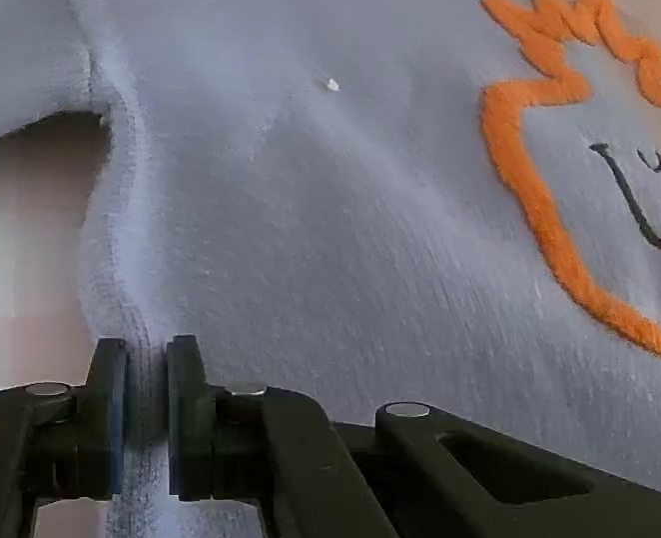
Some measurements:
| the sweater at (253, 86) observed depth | 8.6 inches |
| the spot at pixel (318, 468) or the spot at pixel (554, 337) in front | The spot at pixel (318, 468) |
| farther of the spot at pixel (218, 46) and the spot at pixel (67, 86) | The spot at pixel (218, 46) |
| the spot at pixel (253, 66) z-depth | 8.8 inches |
